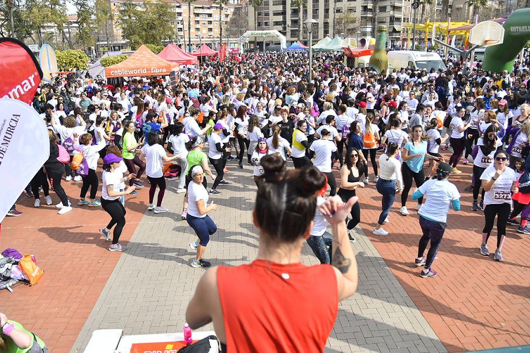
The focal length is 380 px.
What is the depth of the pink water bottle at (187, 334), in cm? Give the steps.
Edge pixels: (186, 322), (188, 344)
True size: about 23.1 cm
Size in the image = sqrt((188 - 186)^2 + (344 - 322)^2) = 22 px
Depth = focal length * true size / size in the image = 380 * 23.1 / 22 = 399.0 cm
